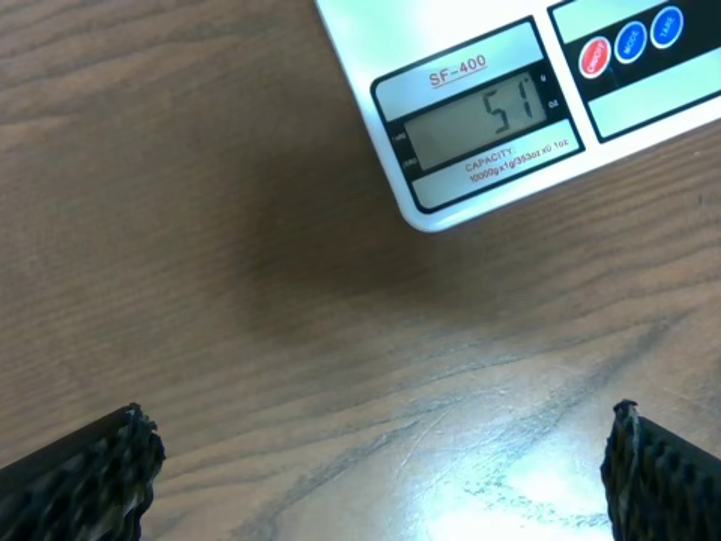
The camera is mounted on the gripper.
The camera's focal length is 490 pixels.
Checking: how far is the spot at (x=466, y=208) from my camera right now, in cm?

Approximately 18.3 cm.

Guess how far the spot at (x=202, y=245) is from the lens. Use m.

Approximately 0.208 m.

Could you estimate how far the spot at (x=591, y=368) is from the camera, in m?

Approximately 0.187 m.

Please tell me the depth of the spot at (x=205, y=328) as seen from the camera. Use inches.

Approximately 8.1 in.

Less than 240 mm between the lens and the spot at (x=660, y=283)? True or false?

True.

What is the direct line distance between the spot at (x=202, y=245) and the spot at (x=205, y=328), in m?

Approximately 0.035 m.

